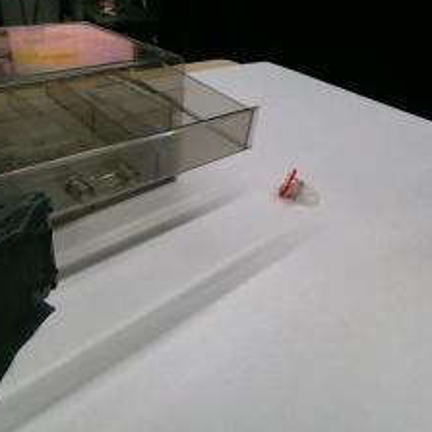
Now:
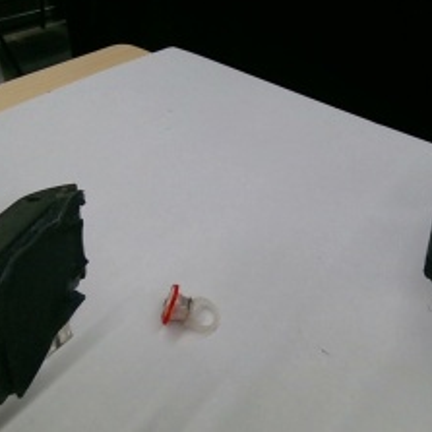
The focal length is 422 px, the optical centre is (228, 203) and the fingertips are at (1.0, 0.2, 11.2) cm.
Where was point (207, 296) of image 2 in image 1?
[313, 186]
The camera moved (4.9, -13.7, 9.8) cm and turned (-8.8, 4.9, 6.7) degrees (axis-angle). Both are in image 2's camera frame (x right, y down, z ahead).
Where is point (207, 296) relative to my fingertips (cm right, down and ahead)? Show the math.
Same point in image 1: (313, 186)
Lens distortion: small
Corrected for the turn = (313, 186) rotated by (8.8, -4.9, -6.7) degrees = (271, 113)
Shift in y = 113 - 296 = -183 px
Pixels from centre = 113 - 203 = -90 px
Depth = (focal length × move down - pixels from centre × move ahead) / shift = (422 × (-13.7) - (-90) × 9.8) / (-183) = (-5781.4 - (-882)) / (-183) = -4899.4 / (-183) = 26.8 cm
Right of the camera = (x - centre x) × depth / focal length = (207 - 228) × 26.8 / 422 = -1.3 cm
Down from the camera = (y - centre y) × depth / focal length = (296 - 203) × 26.8 / 422 = 5.9 cm
From the fingertips = (right, down, depth) - fingertips = (-1.3, 5.9, 26.8) - (1.0, 0.2, 11.2) = (-2.3, 5.7, 15.6) cm
Would the fingertips close on that exact spot? no
